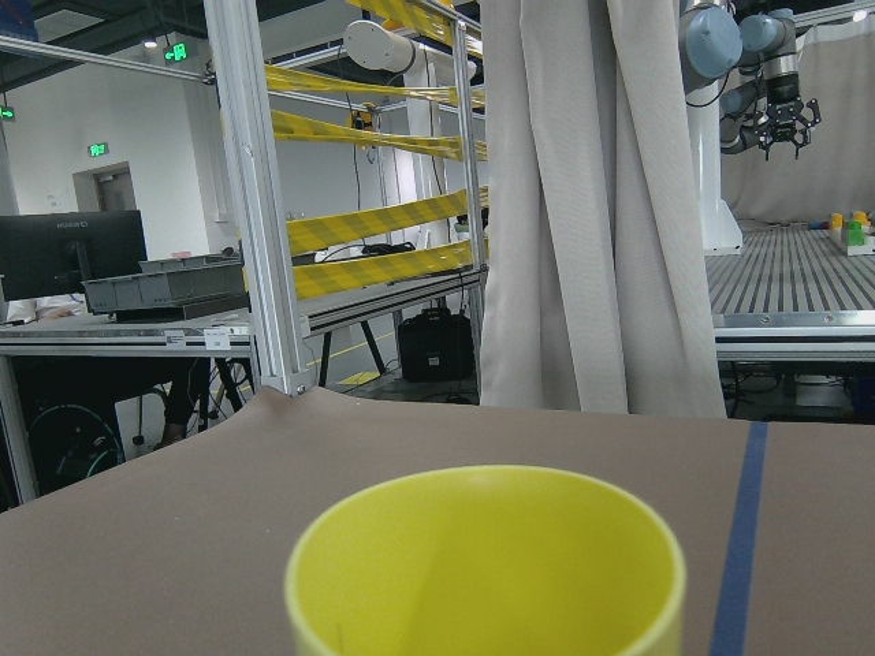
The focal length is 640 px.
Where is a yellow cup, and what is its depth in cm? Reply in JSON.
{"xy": [494, 559], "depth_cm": 16.0}
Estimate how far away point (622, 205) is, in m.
0.94
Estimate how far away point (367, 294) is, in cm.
181.6
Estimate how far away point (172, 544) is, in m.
0.33
